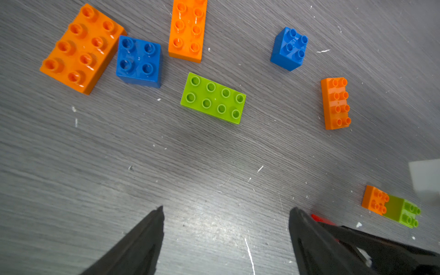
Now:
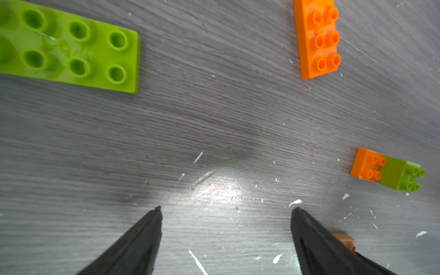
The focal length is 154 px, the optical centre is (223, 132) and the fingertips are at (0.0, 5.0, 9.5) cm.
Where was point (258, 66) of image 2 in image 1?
[300, 118]
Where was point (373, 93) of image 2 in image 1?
[375, 145]
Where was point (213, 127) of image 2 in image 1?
[271, 151]
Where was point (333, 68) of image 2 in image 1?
[346, 125]
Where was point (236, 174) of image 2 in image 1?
[281, 186]
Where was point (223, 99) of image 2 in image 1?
[279, 134]
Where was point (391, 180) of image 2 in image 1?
[394, 215]
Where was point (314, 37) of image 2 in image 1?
[334, 106]
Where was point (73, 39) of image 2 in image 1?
[223, 96]
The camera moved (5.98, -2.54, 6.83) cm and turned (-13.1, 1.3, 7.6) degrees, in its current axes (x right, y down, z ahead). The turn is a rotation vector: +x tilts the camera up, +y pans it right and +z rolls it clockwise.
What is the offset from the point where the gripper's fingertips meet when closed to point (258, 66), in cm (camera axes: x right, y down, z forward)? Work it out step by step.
Match in image 1: (300, 118)
Lens distortion: small
Without the rotation = (300, 118) rotated by (13.1, -1.3, -7.6) degrees = (295, 71)
Parallax in x = 295 - 258 = 37 px
Pixels from centre = 295 - 223 = 72 px
Depth = (focal length * move right - pixels from centre * move ahead) / parallax = (154 * 5.98 - 72 * 6.83) / 37 = (920.92 - 491.76) / 37 = 429.16 / 37 = 11.6 cm
Right of the camera ≈ 2.6 cm
Down from the camera ≈ -4.7 cm
From the fingertips = (right, down, depth) - fingertips = (2.6, -4.7, 11.6) - (0.0, 5.0, 9.5) = (2.6, -9.7, 2.1) cm
Is that point where the fingertips would close? no
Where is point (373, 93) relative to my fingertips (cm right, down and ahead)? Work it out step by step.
Match in image 1: (375, 145)
Lens distortion: small
Without the rotation = (375, 145) rotated by (13.1, -1.3, -7.6) degrees = (369, 90)
Parallax in x = 369 - 373 = -4 px, too small to triangulate
Depth by eye ≈ 16.9 cm
Right of the camera ≈ 16.5 cm
Down from the camera ≈ -4.1 cm
From the fingertips = (right, down, depth) - fingertips = (16.5, -4.1, 16.9) - (0.0, 5.0, 9.5) = (16.5, -9.1, 7.4) cm
Is that point where the fingertips would close? no
